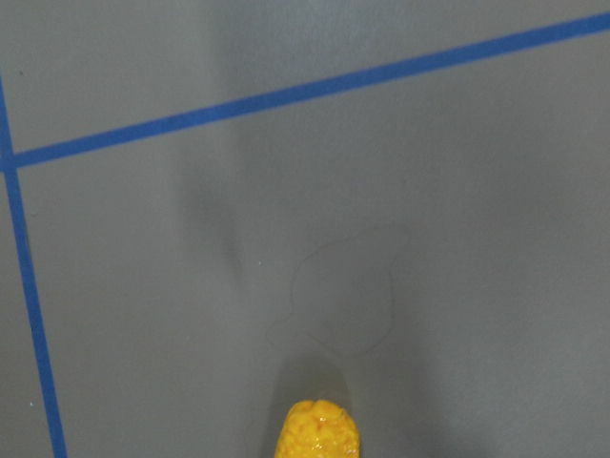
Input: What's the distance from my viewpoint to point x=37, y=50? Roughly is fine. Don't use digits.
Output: twenty-nine centimetres
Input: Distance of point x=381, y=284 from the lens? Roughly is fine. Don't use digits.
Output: twenty-six centimetres
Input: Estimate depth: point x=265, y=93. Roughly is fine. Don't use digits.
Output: twenty-seven centimetres
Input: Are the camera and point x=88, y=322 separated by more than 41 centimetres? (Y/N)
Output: N
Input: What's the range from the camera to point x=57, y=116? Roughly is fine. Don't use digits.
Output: twenty-nine centimetres
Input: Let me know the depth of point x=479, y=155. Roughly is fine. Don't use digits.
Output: twenty-five centimetres
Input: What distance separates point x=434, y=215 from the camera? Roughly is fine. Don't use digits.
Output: twenty-six centimetres
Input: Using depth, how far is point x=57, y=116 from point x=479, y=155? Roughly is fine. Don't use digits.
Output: twenty-seven centimetres
